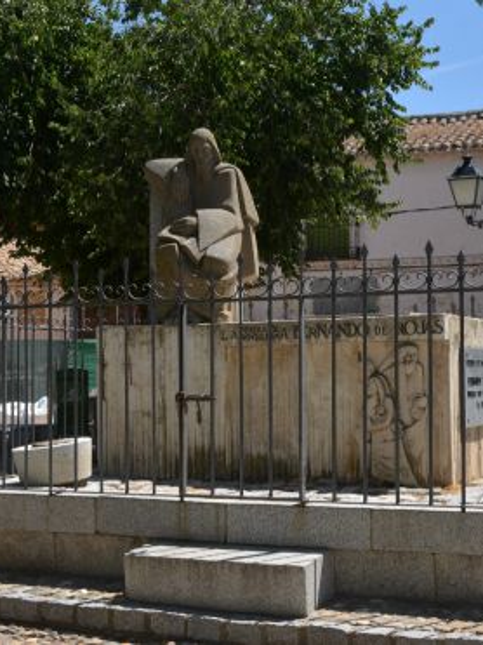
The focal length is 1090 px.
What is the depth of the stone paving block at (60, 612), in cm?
674.2
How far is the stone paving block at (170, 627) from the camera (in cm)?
635.9
